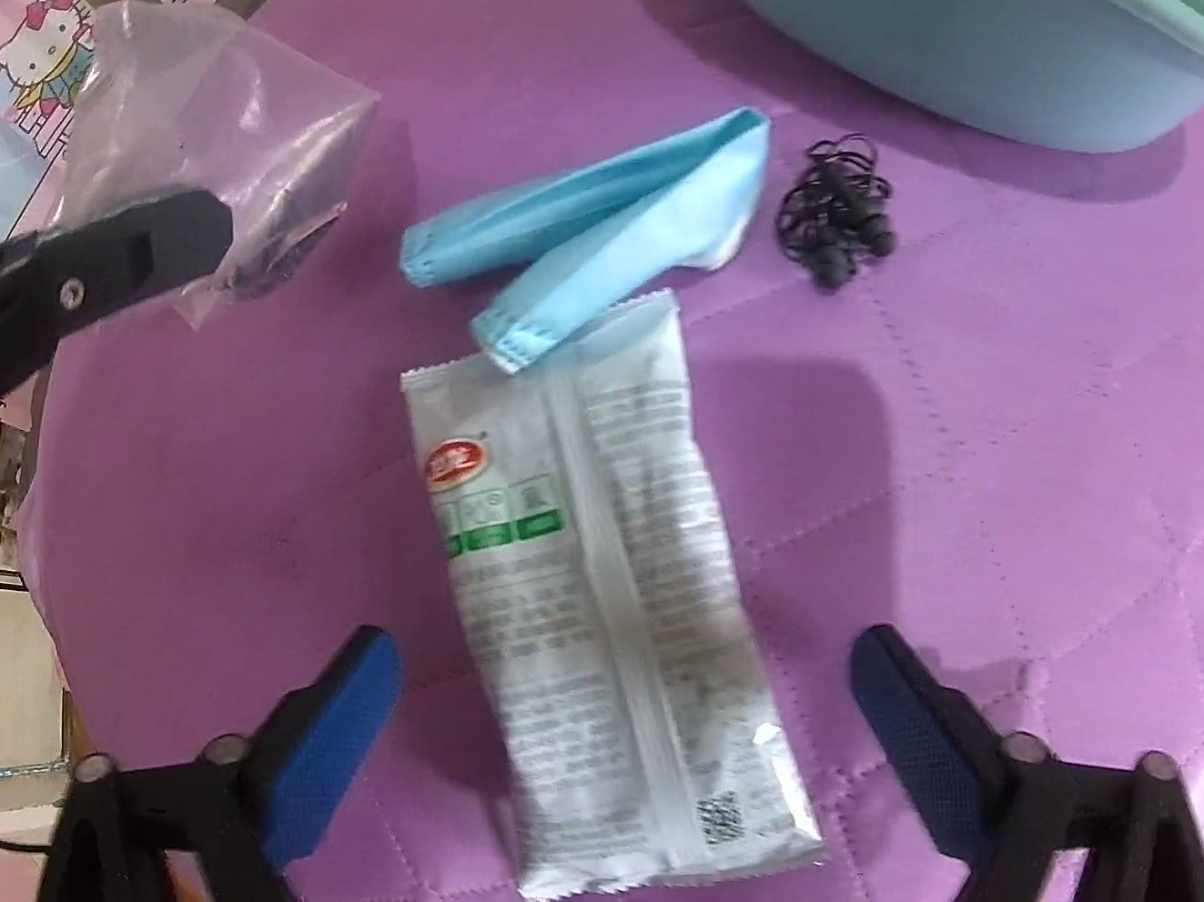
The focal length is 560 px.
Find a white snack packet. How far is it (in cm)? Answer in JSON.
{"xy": [594, 584], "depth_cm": 11.5}
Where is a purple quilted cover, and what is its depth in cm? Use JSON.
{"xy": [1070, 440], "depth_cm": 11.4}
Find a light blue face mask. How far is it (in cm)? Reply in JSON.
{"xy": [600, 231], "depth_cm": 11.5}
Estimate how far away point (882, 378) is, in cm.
12.8
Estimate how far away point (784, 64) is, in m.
0.151
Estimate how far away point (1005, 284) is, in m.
0.126
